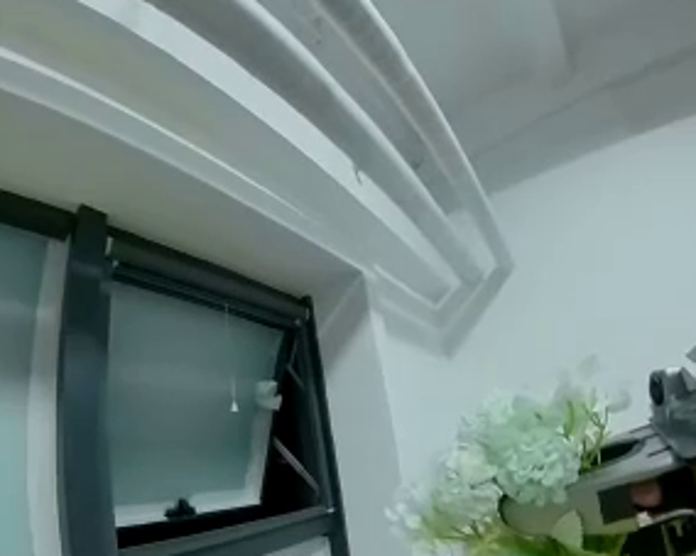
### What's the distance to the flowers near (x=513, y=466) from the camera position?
The flowers near (x=513, y=466) sits about 17.5 centimeters away.

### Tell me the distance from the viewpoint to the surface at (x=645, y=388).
Depth: 149.4 centimeters.

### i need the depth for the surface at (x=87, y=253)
Depth: 78.2 centimeters.

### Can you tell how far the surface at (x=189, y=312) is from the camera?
117.1 centimeters or so.

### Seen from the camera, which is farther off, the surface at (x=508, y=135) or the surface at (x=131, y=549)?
Farther: the surface at (x=508, y=135)

